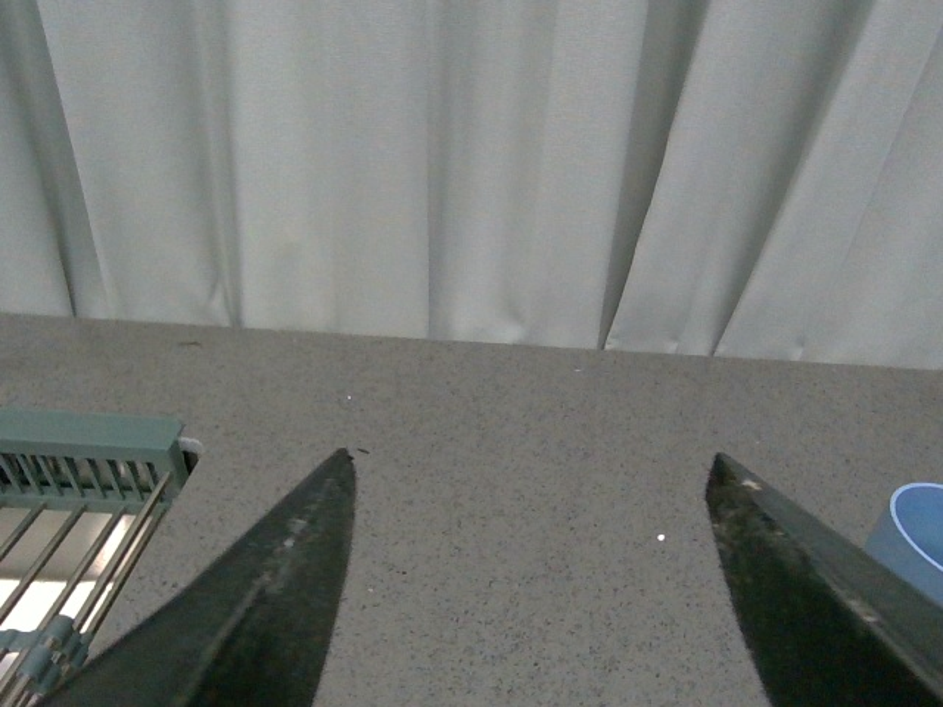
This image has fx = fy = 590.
Q: How far must I translate sideways so my jaws align with the blue cup near column 905, row 541?
A. 21 cm right B. 21 cm left
A: A. 21 cm right
Q: How far should I advance the hand so its fingertips are level with the blue cup near column 905, row 541?
A. 13 cm B. 7 cm
A: A. 13 cm
Q: What is the up/down distance the TCP must travel in the tool frame to align with the blue cup near column 905, row 541?
A. 16 cm down B. 16 cm up
A: A. 16 cm down
